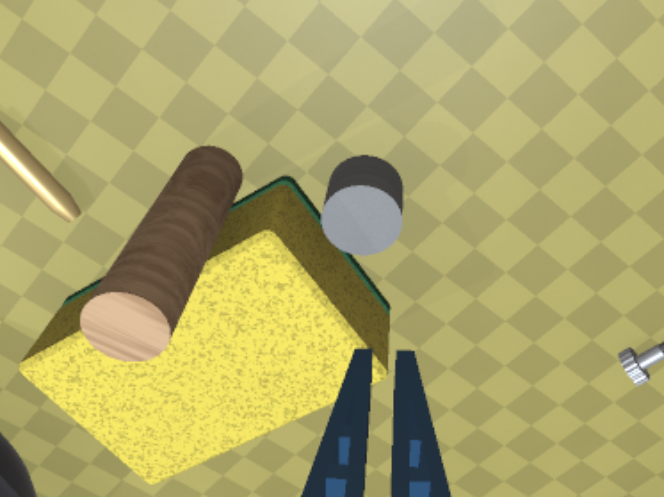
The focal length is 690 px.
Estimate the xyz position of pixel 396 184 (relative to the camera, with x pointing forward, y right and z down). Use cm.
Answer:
(23.0, 2.2, -2.2)

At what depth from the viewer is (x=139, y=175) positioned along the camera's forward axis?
9.83 inches

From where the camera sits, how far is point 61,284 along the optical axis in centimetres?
27.9

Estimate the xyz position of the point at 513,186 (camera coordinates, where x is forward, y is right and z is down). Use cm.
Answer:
(23.7, 6.4, -2.2)

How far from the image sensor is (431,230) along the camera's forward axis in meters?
0.250

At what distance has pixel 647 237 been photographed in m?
0.243

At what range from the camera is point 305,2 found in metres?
0.210

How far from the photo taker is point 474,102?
22.2 centimetres

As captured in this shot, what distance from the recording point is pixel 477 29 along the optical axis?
0.208 m

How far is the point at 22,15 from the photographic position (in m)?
0.223
